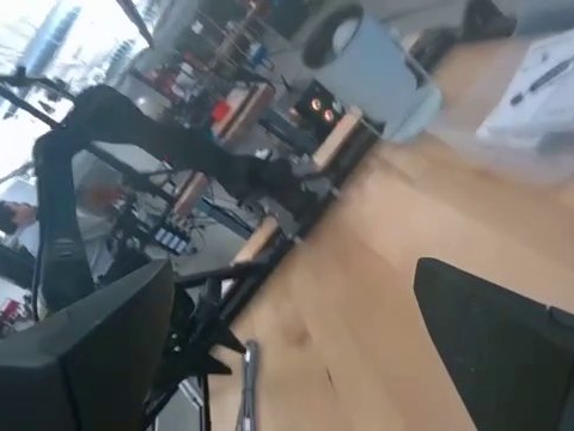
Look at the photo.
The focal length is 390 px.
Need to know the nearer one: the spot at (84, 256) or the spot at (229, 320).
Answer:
spot at (84, 256)
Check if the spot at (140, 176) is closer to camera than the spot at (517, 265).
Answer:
No
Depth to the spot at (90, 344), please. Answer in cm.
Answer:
6.0
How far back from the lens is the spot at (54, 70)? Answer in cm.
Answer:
384.9
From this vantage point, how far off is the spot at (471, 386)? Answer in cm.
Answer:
8.6
